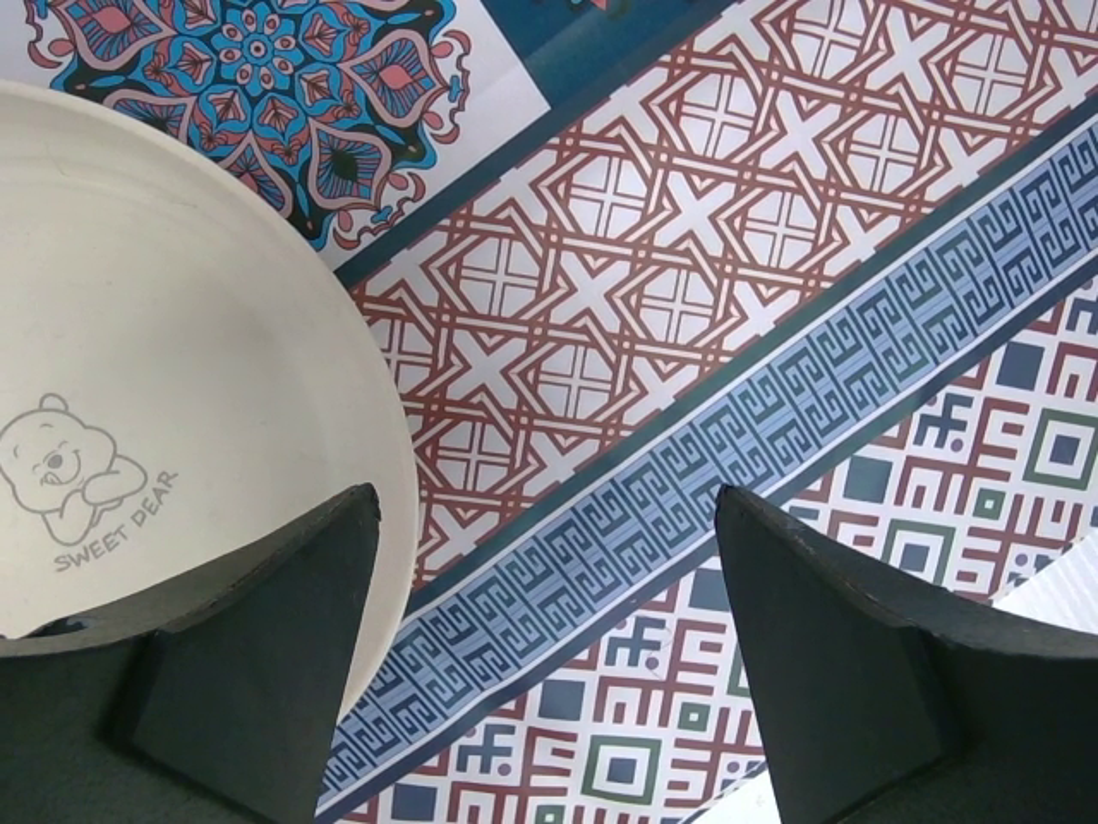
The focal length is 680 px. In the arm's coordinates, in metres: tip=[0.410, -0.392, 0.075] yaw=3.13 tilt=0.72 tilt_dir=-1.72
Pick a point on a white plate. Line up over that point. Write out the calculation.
White plate: pixel (196, 385)
Where the gripper would land: (525, 446)
Offset right in the picture ~ -0.092 m
Offset up in the picture ~ 0.021 m
Picture right, in the arm's axes = (cos(yaw), sin(yaw)) = (cos(3.13), sin(3.13)) = (-1.000, 0.012)
Picture up, in the arm's axes = (-sin(yaw), cos(yaw)) = (-0.012, -1.000)
Move = offset right * picture right + offset up * picture up = -0.092 * (-1.000, 0.012) + 0.021 * (-0.012, -1.000) = (0.092, -0.022) m
New position = tip + move = (0.410, -0.392) + (0.092, -0.022) = (0.502, -0.414) m
Length of the move = sqrt(0.092**2 + (-0.022)**2) = 0.095 m
Lined up before moving (within 0.02 m)? 0.095 >= 0.02, so no
